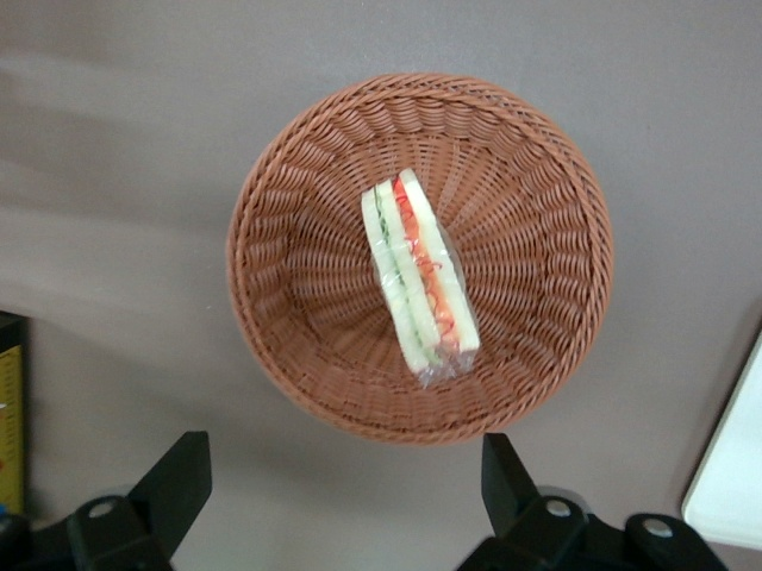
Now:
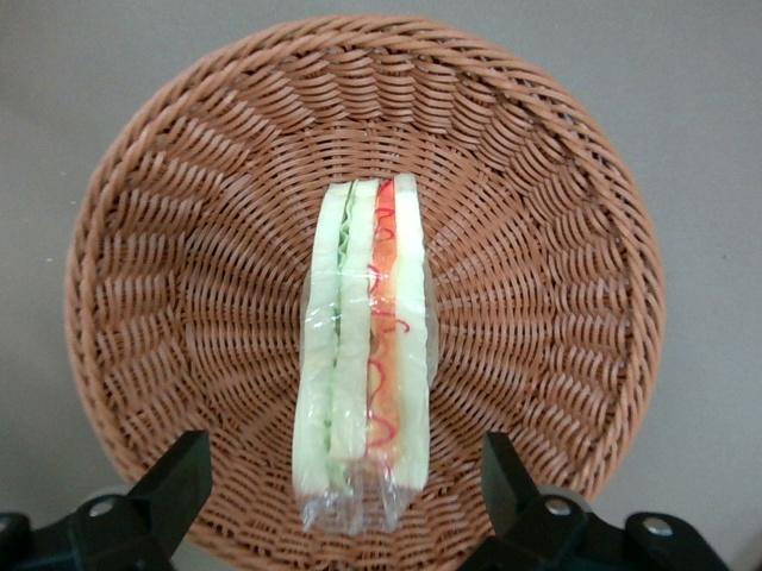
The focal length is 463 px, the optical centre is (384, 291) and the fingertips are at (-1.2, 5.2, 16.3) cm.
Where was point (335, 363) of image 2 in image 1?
[407, 300]
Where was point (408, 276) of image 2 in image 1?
[430, 235]
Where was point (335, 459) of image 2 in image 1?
[426, 349]
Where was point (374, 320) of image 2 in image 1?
[420, 269]
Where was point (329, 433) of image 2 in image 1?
[418, 337]
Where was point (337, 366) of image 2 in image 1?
[409, 302]
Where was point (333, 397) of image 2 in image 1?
[414, 318]
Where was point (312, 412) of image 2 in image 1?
[406, 330]
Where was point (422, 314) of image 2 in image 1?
[446, 254]
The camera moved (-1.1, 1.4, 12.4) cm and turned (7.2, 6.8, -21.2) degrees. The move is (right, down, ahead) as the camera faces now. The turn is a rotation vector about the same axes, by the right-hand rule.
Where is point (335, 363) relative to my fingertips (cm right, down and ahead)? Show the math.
Same point in image 1: (407, 300)
Lens distortion: small
Corrected for the turn = (407, 300) rotated by (-7.2, -6.8, 21.2) degrees = (337, 355)
Shift in y = 355 - 363 = -8 px, too small to triangulate
Depth by eye: about 17.6 cm
Right of the camera = (x - centre x) * depth / focal length = (335 - 384) * 17.6 / 463 = -1.9 cm
Down from the camera = (y - centre y) * depth / focal length = (363 - 291) * 17.6 / 463 = 2.7 cm
Offset = (right, down, depth) - fingertips = (-1.9, 2.7, 17.6) - (-1.2, 5.2, 16.3) = (-0.7, -2.5, 1.3) cm
Would the fingertips close on that exact spot? no
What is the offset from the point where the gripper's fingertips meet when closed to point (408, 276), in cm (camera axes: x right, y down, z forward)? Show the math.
Same point in image 1: (430, 235)
Lens distortion: small
Corrected for the turn = (430, 235) rotated by (-7.2, -6.8, 21.2) degrees = (382, 303)
Shift in y = 303 - 276 = 27 px
Pixels from centre = 303 - 291 = 12 px
Depth = (focal length * move down - pixels from centre * move ahead) / shift = (463 * 1.4 - 12 * 12.4) / 27 = (648.2 - 148.8) / 27 = 499.4 / 27 = 18.5 cm
Right of the camera = (x - centre x) * depth / focal length = (408 - 384) * 18.5 / 463 = 1.0 cm
Down from the camera = (y - centre y) * depth / focal length = (276 - 291) * 18.5 / 463 = -0.6 cm
Offset = (right, down, depth) - fingertips = (1.0, -0.6, 18.5) - (-1.2, 5.2, 16.3) = (2.2, -5.8, 2.2) cm
Would the fingertips close on that exact spot? no
